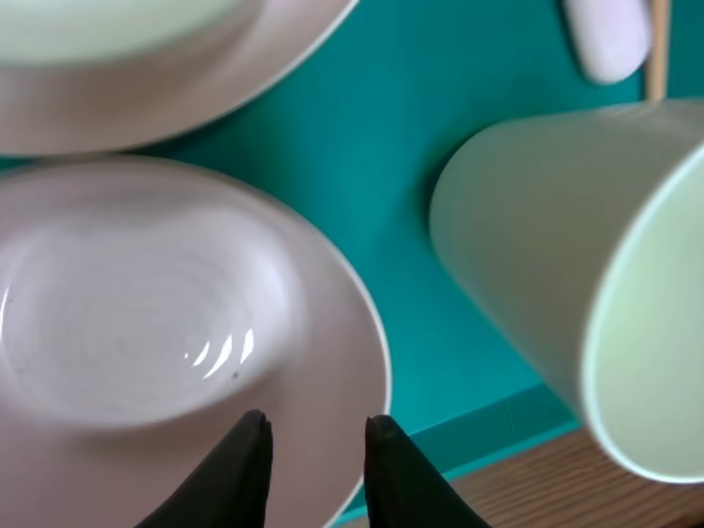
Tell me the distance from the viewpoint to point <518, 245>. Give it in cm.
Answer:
10.4 centimeters.
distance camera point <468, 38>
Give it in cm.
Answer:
14.2 centimeters.
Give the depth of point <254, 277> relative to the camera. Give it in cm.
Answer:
14.3 centimeters.
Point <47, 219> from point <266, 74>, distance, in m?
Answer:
0.068 meters.
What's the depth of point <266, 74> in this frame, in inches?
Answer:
4.4 inches.
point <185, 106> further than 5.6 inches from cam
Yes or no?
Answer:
No.
